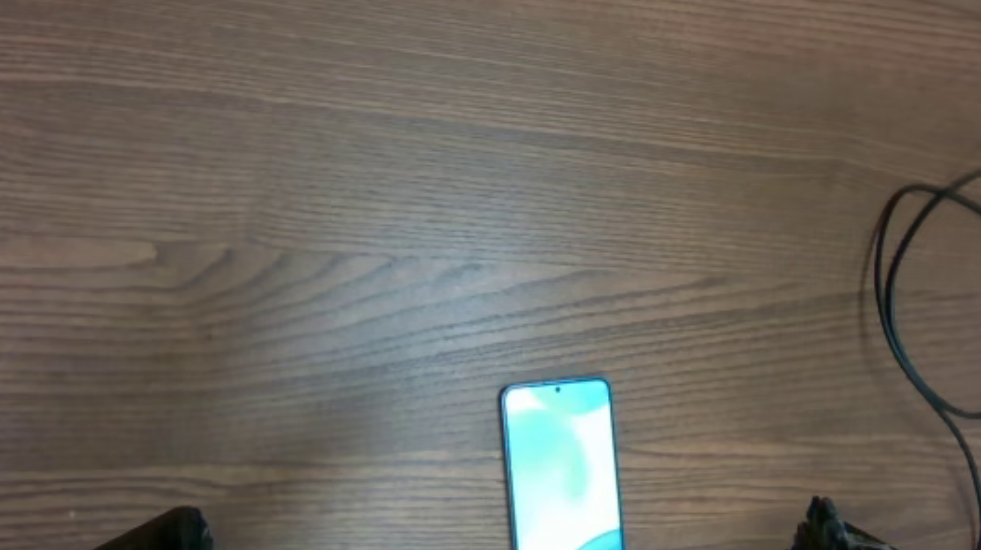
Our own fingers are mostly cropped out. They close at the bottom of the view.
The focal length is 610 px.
- the phone seen at (558, 419) z distance from camera (centimeters): 39.6
- the phone seen at (558, 419) lateral side vs the fingertips: right
